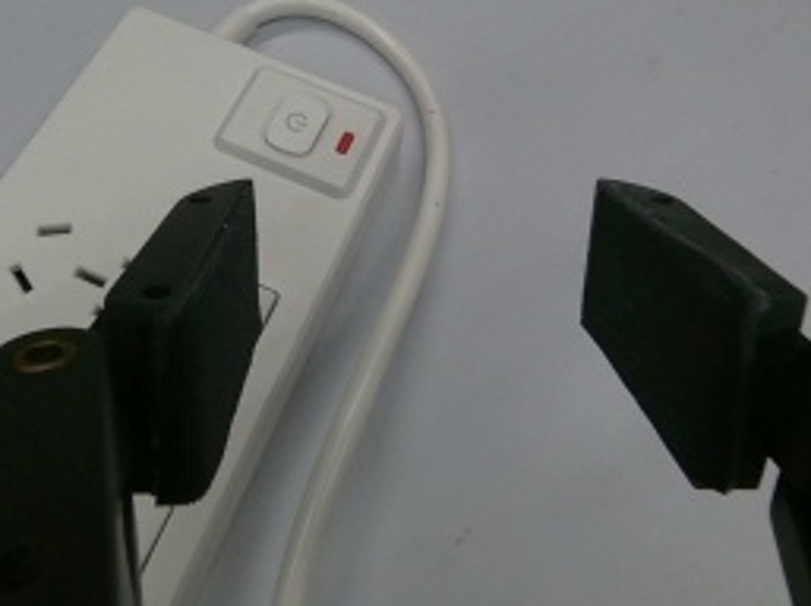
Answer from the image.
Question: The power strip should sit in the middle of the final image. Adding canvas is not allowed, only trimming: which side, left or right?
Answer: right

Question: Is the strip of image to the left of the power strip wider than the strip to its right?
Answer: no

